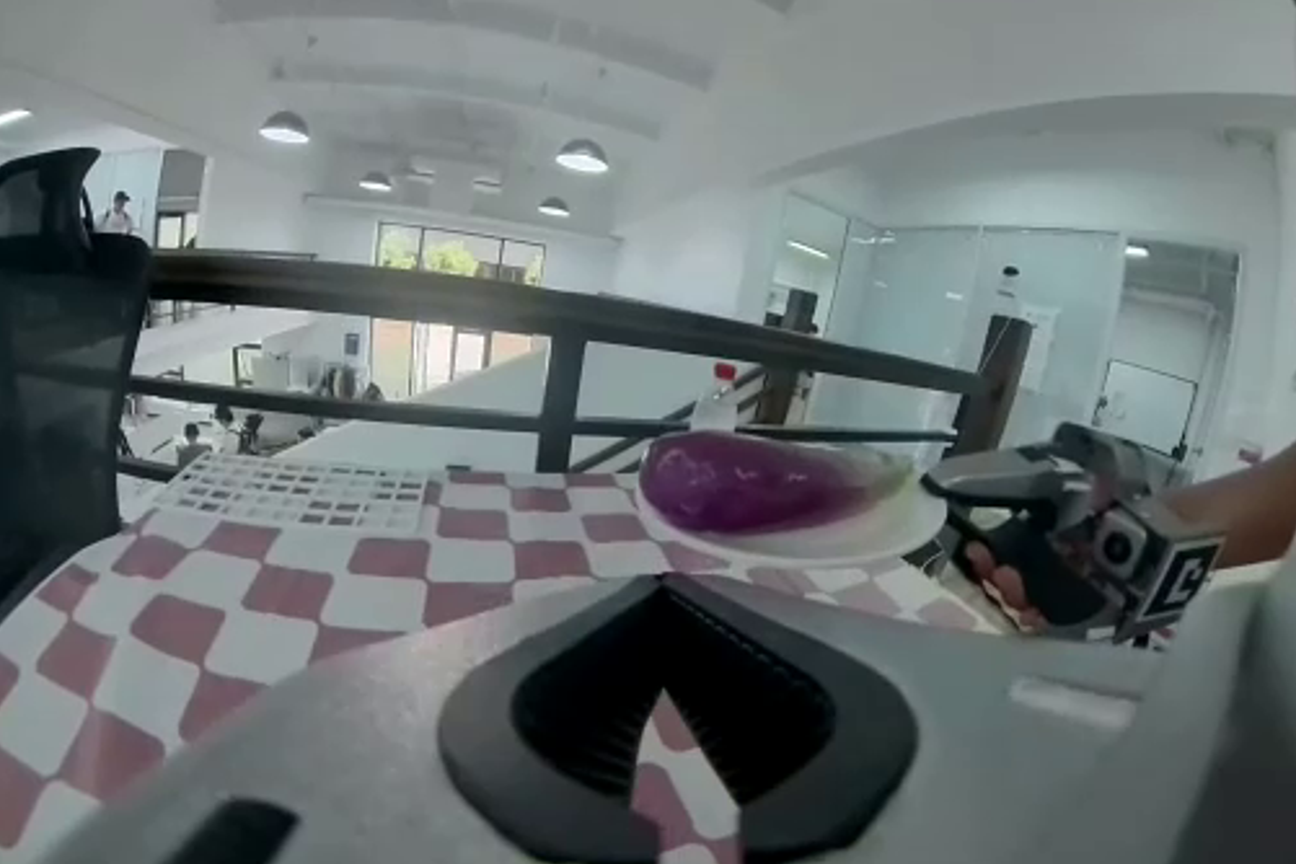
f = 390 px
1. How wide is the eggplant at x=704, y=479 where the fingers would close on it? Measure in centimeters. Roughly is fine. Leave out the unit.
4
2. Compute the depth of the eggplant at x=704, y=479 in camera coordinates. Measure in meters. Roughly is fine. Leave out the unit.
0.15
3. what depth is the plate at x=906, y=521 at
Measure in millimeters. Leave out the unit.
166
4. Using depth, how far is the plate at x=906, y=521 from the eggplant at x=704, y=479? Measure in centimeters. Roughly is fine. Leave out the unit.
11
